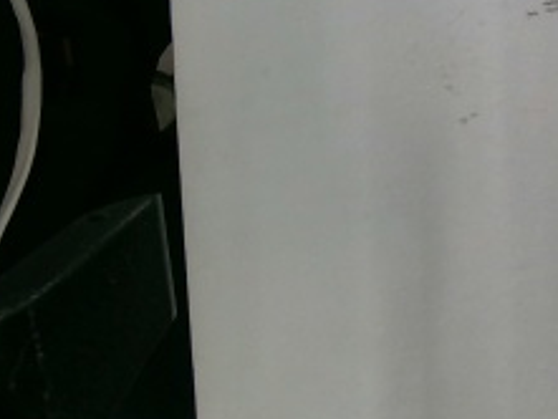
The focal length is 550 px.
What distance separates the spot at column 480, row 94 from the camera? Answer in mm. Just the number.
214
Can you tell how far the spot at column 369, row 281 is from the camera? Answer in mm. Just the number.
224
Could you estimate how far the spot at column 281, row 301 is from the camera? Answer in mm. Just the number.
233
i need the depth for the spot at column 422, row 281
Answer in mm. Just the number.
219
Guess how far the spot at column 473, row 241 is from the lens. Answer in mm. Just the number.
214
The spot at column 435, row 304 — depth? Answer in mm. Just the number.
217
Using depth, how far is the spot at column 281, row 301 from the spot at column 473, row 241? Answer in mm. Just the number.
83
